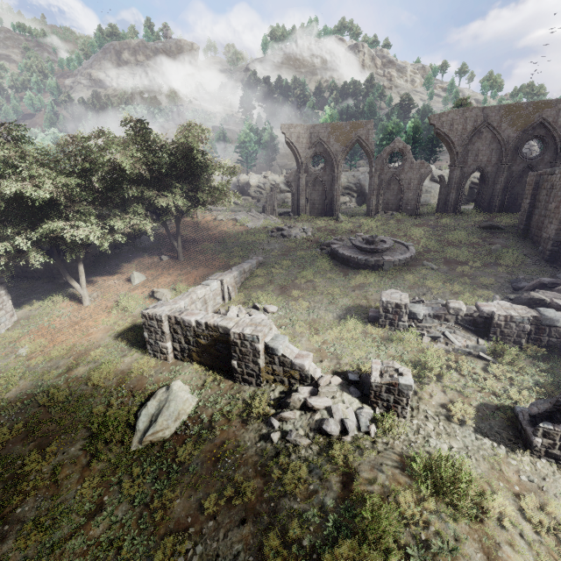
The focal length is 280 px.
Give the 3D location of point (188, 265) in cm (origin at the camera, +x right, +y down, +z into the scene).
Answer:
(-720, -121, 2206)

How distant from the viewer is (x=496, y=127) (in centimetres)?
2631

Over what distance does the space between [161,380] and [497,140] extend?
34442 mm

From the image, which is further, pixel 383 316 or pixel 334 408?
pixel 383 316

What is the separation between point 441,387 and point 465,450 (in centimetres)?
244

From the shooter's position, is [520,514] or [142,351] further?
[142,351]

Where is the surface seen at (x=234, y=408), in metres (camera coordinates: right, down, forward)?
(-1.73, 4.83, 10.55)

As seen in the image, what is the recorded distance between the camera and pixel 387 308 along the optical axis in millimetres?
13617

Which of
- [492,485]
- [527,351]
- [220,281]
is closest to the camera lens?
[492,485]

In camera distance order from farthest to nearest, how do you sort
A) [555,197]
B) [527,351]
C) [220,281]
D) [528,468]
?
1. [555,197]
2. [220,281]
3. [527,351]
4. [528,468]

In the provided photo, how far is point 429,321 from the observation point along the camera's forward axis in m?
13.4

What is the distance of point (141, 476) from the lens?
8594 millimetres

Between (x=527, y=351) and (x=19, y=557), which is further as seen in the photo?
(x=527, y=351)

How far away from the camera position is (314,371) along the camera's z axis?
1091cm

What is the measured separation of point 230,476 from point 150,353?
7.39 metres

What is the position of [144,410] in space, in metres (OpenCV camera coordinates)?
(-5.03, 4.80, 10.34)

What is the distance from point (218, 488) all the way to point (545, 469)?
31.1 ft

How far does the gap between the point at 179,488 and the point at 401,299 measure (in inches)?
455

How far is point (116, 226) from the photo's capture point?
54.1ft

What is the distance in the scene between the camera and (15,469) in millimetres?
8953

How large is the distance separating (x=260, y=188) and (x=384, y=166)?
2430cm

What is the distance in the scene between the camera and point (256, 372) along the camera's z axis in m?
11.2

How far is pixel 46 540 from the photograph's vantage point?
7.37 metres
